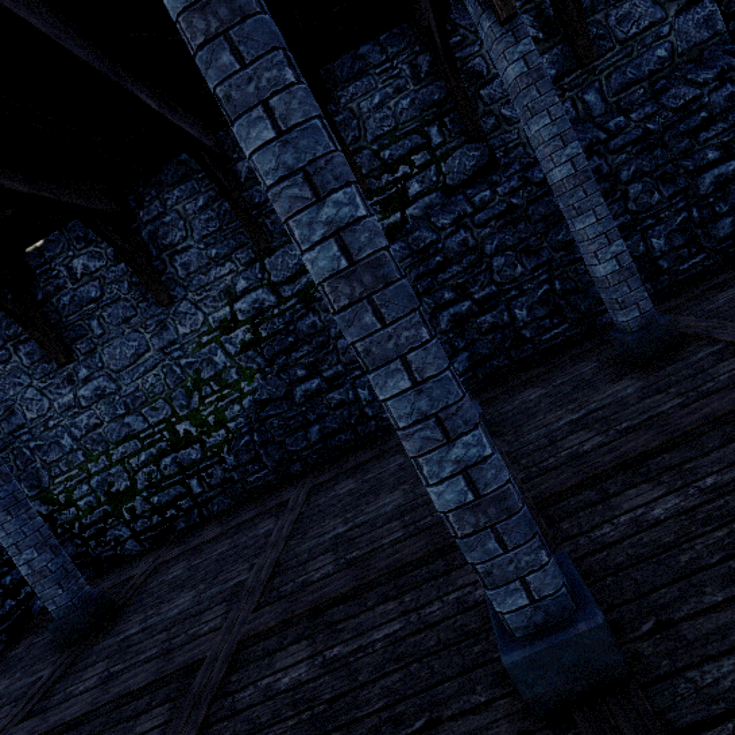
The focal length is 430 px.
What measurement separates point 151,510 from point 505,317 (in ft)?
25.3

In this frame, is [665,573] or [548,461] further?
[548,461]

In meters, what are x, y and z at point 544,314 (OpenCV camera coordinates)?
(2.90, -0.87, 6.87)

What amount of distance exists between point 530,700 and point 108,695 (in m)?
4.43

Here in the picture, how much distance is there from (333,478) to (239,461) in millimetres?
2380

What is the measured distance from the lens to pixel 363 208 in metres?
1.85

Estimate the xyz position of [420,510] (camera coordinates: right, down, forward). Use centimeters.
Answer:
(58, 152, 466)

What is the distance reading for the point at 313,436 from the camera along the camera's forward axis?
8034 mm

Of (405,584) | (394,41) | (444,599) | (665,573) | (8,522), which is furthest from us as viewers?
(394,41)

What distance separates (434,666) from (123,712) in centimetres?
325

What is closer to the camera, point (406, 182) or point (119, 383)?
point (406, 182)

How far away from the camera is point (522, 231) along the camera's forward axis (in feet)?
22.3

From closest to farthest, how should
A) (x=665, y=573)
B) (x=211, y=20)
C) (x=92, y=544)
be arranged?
(x=211, y=20) < (x=665, y=573) < (x=92, y=544)

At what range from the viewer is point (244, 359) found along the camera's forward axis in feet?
26.7

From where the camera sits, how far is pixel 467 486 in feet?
6.63

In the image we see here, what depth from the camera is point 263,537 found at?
6331 mm

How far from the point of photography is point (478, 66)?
671 centimetres

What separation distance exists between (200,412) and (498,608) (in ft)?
24.1

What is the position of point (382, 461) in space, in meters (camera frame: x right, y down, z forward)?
(0.24, 1.42, 6.60)

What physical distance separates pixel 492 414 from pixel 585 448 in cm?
198

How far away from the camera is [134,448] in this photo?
8.71 metres

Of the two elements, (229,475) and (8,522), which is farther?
(229,475)

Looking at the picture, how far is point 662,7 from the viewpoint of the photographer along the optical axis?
629 centimetres
